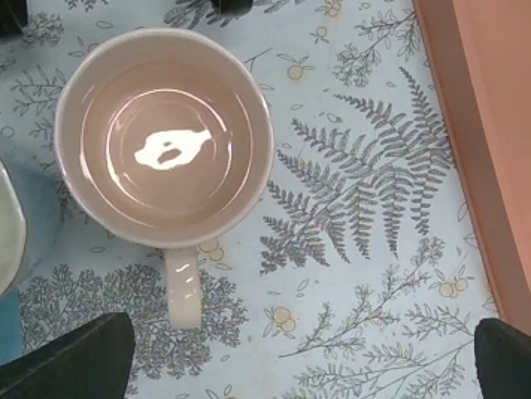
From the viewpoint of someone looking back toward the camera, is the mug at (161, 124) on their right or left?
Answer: Right.
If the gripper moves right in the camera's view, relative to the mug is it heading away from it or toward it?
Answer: Away from it.
